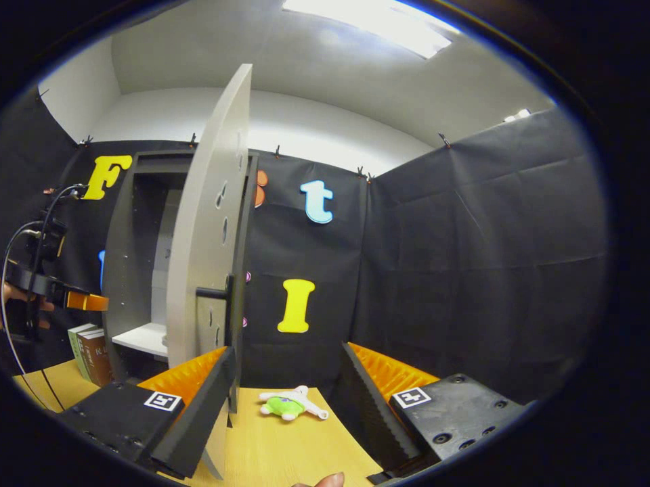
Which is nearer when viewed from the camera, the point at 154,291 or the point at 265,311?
the point at 154,291

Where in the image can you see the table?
(290, 446)

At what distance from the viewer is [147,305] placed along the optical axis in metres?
0.491

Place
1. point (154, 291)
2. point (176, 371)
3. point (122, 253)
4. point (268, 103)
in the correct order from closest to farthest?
point (176, 371), point (122, 253), point (154, 291), point (268, 103)

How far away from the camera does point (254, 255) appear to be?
0.968m

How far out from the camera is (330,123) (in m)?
1.482

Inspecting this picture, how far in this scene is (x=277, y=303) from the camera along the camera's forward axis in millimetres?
987

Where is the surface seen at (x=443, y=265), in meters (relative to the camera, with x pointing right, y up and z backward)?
(0.495, -0.097, -0.802)

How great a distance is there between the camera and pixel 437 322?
2.483ft

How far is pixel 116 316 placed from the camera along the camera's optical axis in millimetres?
335

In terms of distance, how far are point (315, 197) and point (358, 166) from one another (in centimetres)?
51.1

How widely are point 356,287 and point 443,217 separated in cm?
63.6

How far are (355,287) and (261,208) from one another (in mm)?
699

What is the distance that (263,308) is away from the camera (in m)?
0.955

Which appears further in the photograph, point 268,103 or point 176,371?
point 268,103

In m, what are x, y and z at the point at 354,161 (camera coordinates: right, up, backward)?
(0.236, 0.675, -1.475)

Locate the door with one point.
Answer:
(205, 251)

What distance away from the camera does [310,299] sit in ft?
3.488

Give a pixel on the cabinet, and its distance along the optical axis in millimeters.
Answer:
(121, 270), 373 millimeters

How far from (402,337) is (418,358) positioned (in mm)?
140
